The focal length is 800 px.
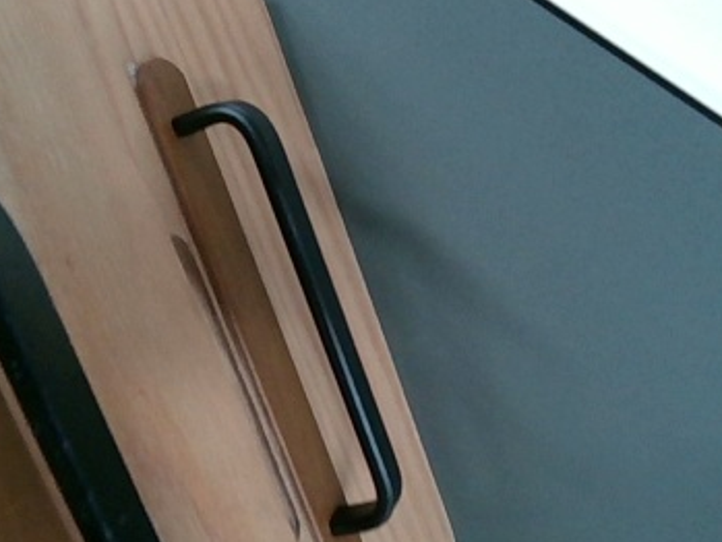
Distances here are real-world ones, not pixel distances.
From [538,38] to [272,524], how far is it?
0.236m

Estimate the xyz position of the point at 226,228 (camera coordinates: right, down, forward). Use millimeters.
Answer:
(-48, -15, 284)

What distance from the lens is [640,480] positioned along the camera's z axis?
402mm

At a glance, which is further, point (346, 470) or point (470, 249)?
point (470, 249)

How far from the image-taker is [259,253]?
0.302 meters

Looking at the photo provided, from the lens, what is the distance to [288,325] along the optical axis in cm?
30.9

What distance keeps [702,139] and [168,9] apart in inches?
8.89

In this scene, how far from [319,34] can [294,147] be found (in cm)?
6.0

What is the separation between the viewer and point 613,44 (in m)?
0.348

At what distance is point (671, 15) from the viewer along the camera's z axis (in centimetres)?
33.9

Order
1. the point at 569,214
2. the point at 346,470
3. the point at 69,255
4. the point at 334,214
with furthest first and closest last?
the point at 334,214, the point at 569,214, the point at 346,470, the point at 69,255

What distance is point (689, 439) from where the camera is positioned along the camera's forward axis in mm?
388

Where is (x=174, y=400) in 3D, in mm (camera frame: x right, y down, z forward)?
(-54, 37, 225)

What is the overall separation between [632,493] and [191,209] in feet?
0.892

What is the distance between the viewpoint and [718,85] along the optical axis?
34.1 cm

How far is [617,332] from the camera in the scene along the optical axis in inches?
15.15

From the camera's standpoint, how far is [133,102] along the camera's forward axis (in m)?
0.252

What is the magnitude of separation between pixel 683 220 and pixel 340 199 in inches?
6.27

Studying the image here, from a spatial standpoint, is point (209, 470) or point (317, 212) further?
point (317, 212)

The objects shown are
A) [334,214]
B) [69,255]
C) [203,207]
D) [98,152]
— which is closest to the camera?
[69,255]

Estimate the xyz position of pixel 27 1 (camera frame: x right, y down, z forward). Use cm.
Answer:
(-9.1, -7.4, 21.5)

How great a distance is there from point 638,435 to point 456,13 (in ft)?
0.716

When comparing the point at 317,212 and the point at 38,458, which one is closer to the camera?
the point at 38,458
